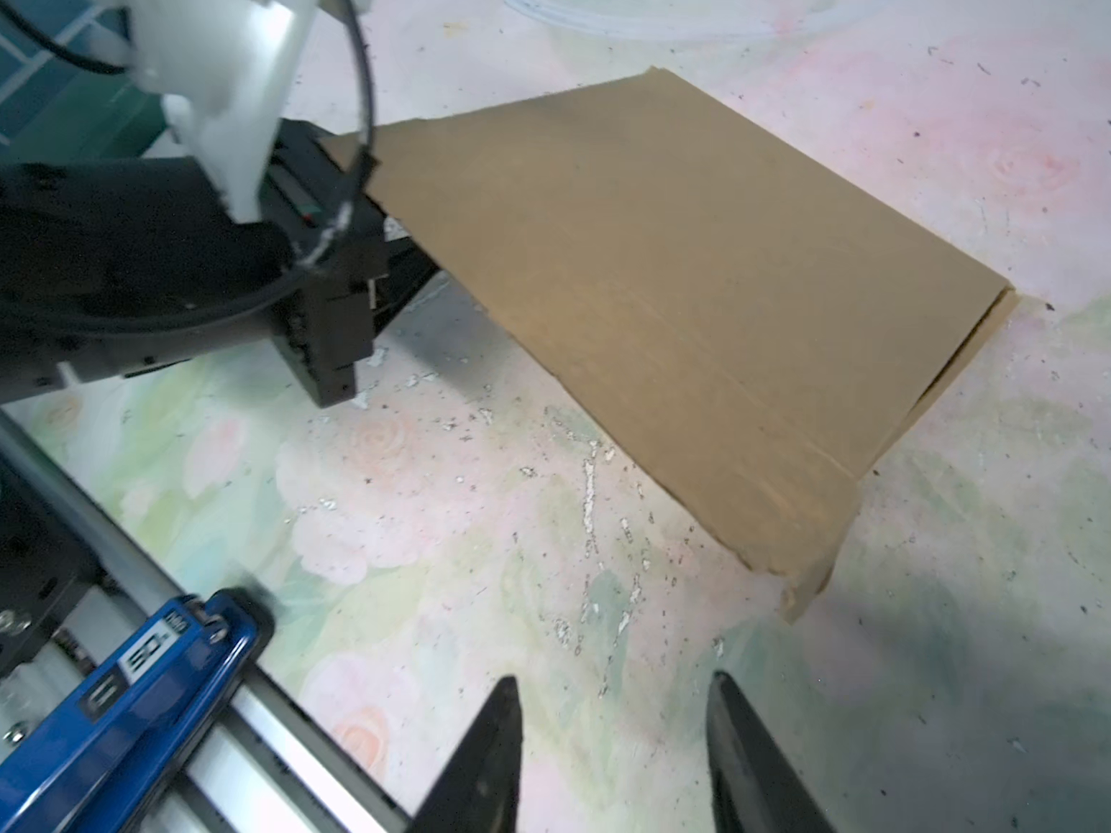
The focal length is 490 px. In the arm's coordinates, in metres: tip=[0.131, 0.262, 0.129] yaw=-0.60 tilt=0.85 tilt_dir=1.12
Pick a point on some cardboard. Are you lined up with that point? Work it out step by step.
Cardboard: pixel (756, 322)
Going straight down, the gripper lands at: (652, 658)
Gap right in the picture ≈ 0.045 m
Gap up in the picture ≈ 0.097 m
Picture right, in the arm's axes = (cos(yaw), sin(yaw)) = (cos(-0.60), sin(-0.60)) = (0.825, -0.565)
Picture up, in the arm's axes = (-sin(yaw), cos(yaw)) = (0.565, 0.825)
Move = gap right × picture right + gap up × picture up = 0.045 × (0.825, -0.565) + 0.097 × (0.565, 0.825) = (0.092, 0.055) m
Goal = tip + move = (0.131, 0.262) + (0.092, 0.055) = (0.223, 0.317) m
Distance to move = √(0.092² + 0.055²) = 0.107 m
Lined up (within 0.02 m)? 0.107 ≥ 0.02, so no
